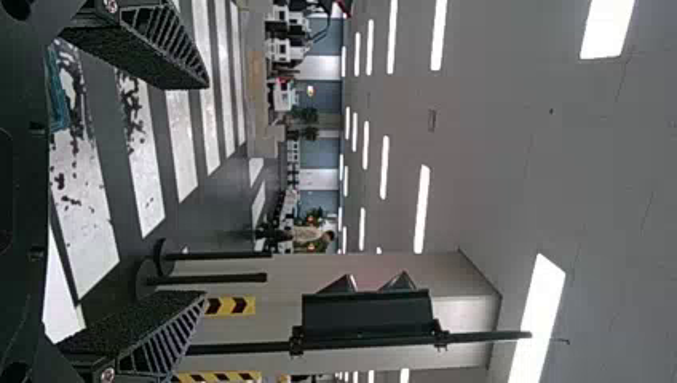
sensor-to-spot at (366, 35) distance	8.72 metres
the spot at (248, 19) depth estimate	6.30 metres
distance camera to the spot at (58, 221)	1.66 metres
the spot at (366, 35) distance from the spot at (58, 221)	8.39 metres
depth separation the spot at (409, 289) to the spot at (208, 128)	2.15 metres
estimated depth of the spot at (205, 138)	3.95 metres
the spot at (589, 153) range from camera	1.82 metres
